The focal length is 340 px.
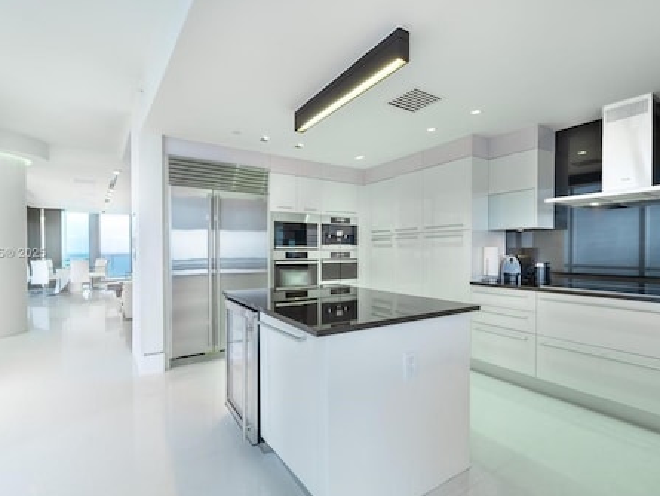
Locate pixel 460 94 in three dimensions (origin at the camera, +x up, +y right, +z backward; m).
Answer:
(1.23, 1.05, -2.77)

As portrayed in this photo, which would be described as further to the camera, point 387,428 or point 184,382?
point 184,382

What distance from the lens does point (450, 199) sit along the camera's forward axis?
3888 mm

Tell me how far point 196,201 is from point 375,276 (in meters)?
2.59

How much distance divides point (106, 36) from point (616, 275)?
185 inches

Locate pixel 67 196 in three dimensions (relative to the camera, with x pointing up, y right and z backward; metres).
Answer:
(1.37, -7.04, -9.24)

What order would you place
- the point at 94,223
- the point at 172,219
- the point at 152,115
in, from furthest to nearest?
1. the point at 94,223
2. the point at 172,219
3. the point at 152,115

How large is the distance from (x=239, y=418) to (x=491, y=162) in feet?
11.6

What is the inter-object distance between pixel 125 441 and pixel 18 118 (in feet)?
14.1

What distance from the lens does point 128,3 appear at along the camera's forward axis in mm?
2201

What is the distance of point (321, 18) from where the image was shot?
72.3 inches

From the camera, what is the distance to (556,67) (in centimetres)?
236

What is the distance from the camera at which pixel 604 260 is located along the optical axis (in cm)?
325

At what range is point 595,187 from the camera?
333 centimetres

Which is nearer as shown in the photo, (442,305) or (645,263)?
(442,305)

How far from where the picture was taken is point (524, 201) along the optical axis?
3.49 meters

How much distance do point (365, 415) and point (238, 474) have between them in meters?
0.93

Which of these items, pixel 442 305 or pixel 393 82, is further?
pixel 393 82

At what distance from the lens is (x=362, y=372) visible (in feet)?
5.17

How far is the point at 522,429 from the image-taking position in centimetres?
240

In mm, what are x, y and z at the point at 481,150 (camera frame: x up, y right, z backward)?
(1057, 1650, -3756)

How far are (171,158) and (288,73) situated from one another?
2017 mm

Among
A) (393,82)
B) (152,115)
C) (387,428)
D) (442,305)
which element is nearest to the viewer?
(387,428)
